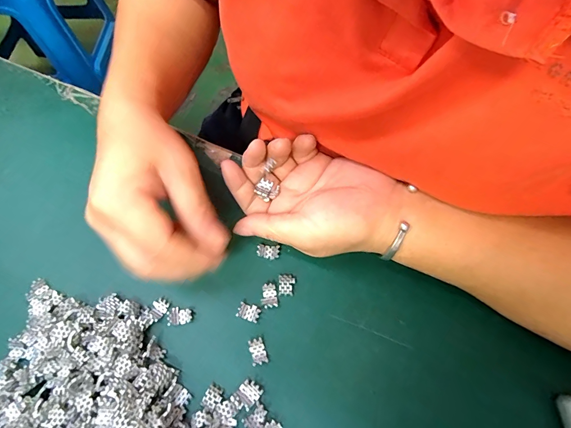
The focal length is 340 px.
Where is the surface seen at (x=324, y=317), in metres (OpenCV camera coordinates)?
(0.027, 0.075, 0.261)

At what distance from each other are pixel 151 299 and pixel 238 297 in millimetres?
67

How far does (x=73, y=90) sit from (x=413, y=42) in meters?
0.33

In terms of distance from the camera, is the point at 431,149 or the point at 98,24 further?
the point at 98,24

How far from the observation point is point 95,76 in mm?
1025

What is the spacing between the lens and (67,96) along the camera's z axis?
0.33 metres

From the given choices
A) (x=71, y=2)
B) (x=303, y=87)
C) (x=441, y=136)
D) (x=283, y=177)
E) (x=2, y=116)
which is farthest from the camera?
(x=71, y=2)

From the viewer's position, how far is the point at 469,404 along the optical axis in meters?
0.25

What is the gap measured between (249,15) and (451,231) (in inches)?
7.28

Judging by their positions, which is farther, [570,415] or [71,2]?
[71,2]

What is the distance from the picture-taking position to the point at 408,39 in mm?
171

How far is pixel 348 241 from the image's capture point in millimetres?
226

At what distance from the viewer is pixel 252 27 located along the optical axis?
21.0 centimetres

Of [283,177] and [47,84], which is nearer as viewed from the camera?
[283,177]

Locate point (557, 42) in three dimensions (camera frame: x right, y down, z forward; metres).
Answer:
(0.092, -0.058, 0.120)

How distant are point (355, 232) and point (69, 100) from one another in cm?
31.4

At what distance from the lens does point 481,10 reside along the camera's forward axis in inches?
5.07

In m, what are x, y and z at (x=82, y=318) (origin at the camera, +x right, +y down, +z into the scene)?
(-0.147, 0.075, 0.245)

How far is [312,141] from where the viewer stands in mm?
245

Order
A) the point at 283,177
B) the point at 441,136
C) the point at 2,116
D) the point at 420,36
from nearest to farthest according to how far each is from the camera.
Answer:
the point at 420,36, the point at 441,136, the point at 283,177, the point at 2,116

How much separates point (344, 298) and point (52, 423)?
20.8 cm

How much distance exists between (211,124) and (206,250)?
0.890 feet

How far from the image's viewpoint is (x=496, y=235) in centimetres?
22.2
